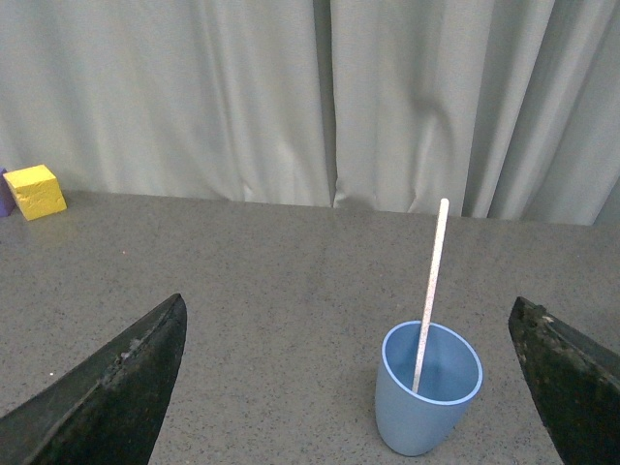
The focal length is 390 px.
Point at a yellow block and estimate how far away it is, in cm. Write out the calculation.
Position in the image: (36, 190)
Opposite edges: (27, 167), (44, 216)
Apparent span = √((44 − 27)² + (216 − 167)²) = 52 px
Physical span ≈ 8.5 cm
Depth = focal length × physical span / apparent span = 390 × 8.5 / 52 = 63.8 cm
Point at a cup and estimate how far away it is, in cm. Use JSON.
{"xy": [426, 401], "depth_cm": 27.5}
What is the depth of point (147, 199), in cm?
70.7
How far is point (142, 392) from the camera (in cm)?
7.7
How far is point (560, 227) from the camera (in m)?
0.714
